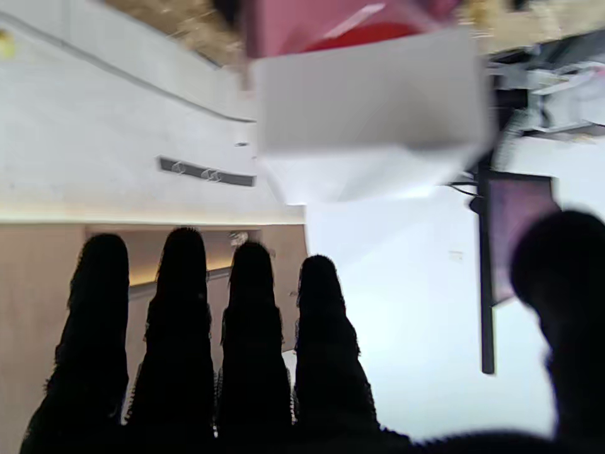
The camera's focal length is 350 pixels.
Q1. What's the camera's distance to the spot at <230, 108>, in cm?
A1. Roughly 104.1 centimeters.

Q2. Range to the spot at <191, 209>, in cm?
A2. Roughly 83.9 centimeters.

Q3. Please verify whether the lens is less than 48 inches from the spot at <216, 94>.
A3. Yes.

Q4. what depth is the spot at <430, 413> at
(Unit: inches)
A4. Roughly 93.9 inches.

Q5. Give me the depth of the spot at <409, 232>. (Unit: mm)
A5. Roughly 2316 millimeters.

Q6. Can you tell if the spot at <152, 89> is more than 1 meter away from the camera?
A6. No.

